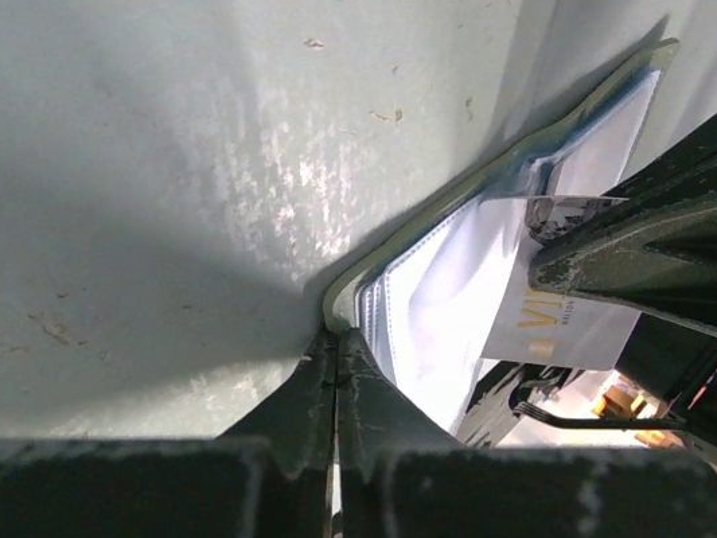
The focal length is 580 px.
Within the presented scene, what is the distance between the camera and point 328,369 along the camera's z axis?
0.114m

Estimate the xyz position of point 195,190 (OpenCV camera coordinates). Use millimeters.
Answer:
(-26, -12, 91)

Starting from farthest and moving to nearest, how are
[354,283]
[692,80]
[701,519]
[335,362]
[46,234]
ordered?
[692,80] → [354,283] → [335,362] → [46,234] → [701,519]

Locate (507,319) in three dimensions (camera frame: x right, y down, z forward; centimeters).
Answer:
(5.0, 1.7, 19.8)

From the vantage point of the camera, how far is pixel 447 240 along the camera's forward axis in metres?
0.157

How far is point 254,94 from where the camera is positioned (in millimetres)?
88

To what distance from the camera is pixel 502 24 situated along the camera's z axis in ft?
0.414

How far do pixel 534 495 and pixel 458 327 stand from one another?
0.515 ft

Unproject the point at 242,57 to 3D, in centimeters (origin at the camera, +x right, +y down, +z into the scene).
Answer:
(-1.7, -3.1, 8.3)

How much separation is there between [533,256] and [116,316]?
127mm

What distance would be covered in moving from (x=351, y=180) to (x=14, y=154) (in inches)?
2.59

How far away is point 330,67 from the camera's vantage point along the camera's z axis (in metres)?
0.096

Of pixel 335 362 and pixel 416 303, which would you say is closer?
pixel 335 362

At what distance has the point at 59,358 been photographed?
9.1 centimetres

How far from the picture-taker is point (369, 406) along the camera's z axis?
9.2 cm

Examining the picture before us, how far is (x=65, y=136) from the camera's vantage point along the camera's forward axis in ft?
0.231

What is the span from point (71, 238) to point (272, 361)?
0.067m

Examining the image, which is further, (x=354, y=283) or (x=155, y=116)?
(x=354, y=283)

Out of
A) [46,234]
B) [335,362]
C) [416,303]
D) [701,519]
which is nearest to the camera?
[701,519]

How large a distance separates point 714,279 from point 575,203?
0.041m

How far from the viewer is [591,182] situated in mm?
208

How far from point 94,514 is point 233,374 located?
0.100 metres

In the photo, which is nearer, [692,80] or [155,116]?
[155,116]
